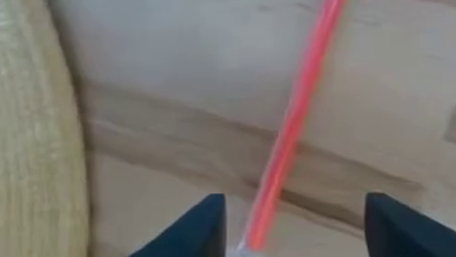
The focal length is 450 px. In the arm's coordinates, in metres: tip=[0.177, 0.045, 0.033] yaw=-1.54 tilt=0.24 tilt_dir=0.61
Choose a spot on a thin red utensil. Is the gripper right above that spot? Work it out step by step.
Thin red utensil: pixel (258, 231)
Spot straight below the gripper: (312, 173)
Gap right in the picture ≈ -0.019 m
Gap up in the picture ≈ -0.022 m
Picture right, in the arm's axes = (cos(yaw), sin(yaw)) = (cos(-1.54), sin(-1.54)) = (0.031, -1.000)
Picture up, in the arm's axes = (-sin(yaw), cos(yaw)) = (1.000, 0.031)
Move = gap right × picture right + gap up × picture up = -0.019 × (0.031, -1.000) + (-0.022) × (1.000, 0.031) = (-0.023, 0.018) m
Goal = tip + move = (0.177, 0.045) + (-0.023, 0.018) = (0.154, 0.063) m
Distance to move = √((-0.023)² + 0.018²) = 0.029 m
Lined up (within 0.02 m)? 0.029 ≥ 0.02, so no
